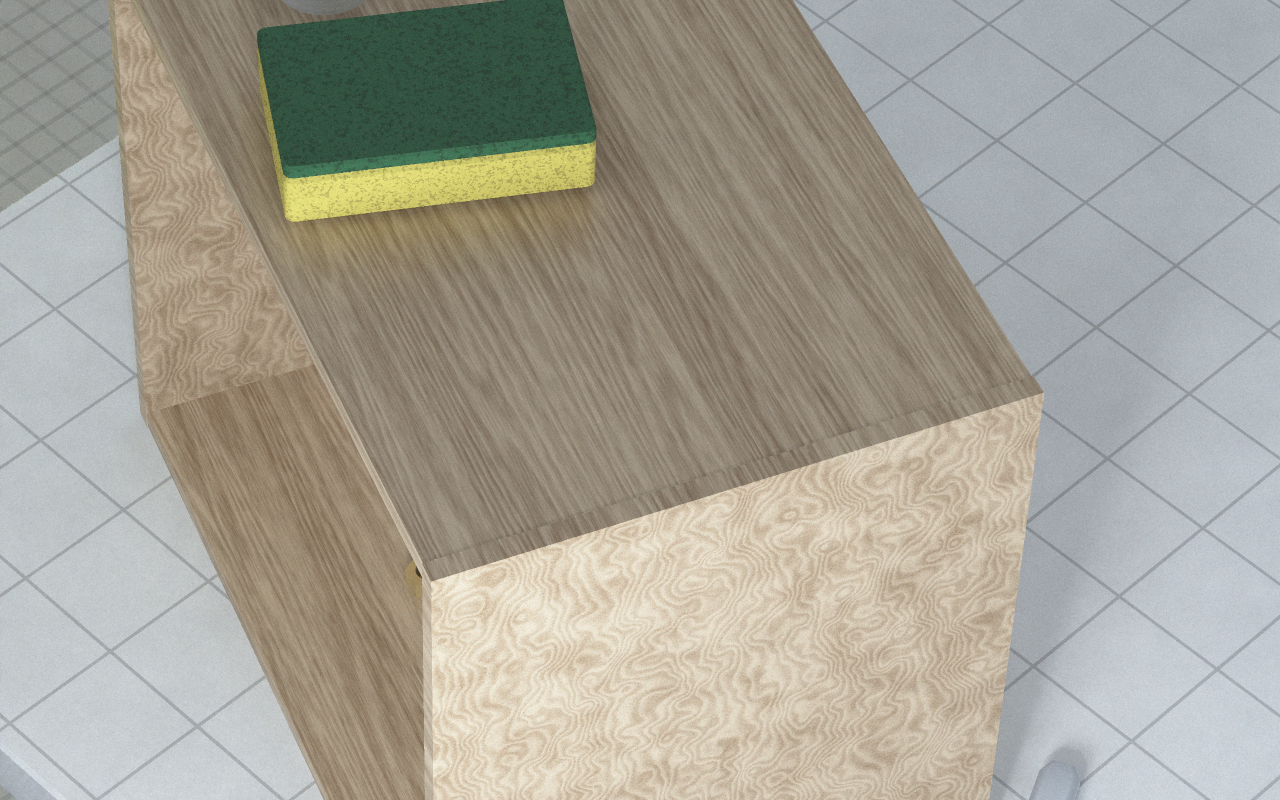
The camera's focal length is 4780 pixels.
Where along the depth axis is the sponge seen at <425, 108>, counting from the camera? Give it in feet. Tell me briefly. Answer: About 5.6 feet from the camera.
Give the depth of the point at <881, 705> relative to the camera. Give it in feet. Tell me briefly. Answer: I'd estimate 5.8 feet.
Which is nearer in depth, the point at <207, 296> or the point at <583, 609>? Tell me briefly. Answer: The point at <583, 609> is closer to the camera.
